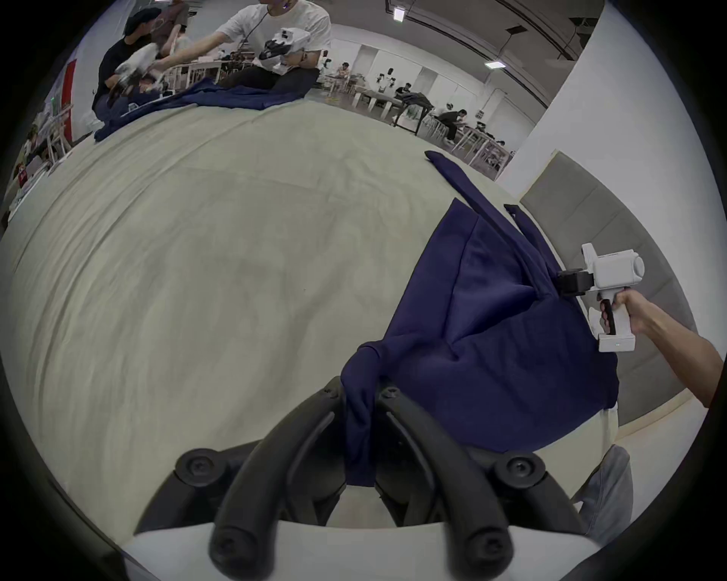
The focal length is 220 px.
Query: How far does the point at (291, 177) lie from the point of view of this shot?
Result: The z-distance from the camera to the point at (291, 177) is 23.5 cm.
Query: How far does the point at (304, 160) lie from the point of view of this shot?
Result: The z-distance from the camera to the point at (304, 160) is 27.3 cm.
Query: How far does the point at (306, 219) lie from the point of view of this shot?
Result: The z-distance from the camera to the point at (306, 219) is 20.1 cm.
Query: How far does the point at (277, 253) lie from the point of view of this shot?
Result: The z-distance from the camera to the point at (277, 253) is 16.6 cm.
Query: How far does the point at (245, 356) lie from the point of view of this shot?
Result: The z-distance from the camera to the point at (245, 356) is 12.0 cm.
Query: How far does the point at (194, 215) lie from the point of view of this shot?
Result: The z-distance from the camera to the point at (194, 215) is 15.4 cm.
